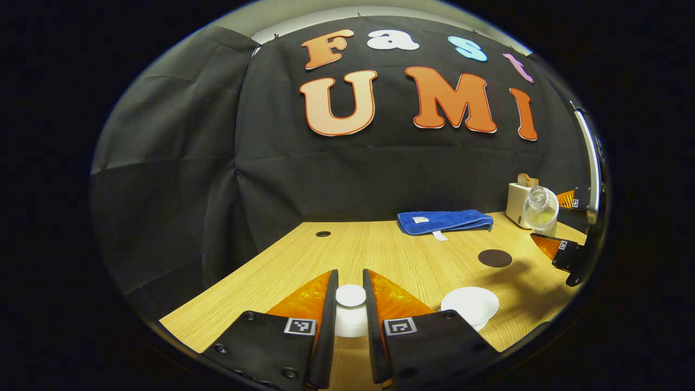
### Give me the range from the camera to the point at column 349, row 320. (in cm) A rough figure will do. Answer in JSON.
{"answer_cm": 8}

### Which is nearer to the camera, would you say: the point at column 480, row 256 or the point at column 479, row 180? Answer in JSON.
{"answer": "point at column 480, row 256"}

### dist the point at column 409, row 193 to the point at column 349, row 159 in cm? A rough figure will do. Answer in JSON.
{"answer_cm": 28}

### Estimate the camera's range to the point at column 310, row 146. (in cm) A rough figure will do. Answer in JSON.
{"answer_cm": 66}

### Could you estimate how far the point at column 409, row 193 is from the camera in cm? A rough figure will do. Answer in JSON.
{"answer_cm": 66}

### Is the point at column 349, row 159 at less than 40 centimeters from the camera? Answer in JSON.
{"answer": false}

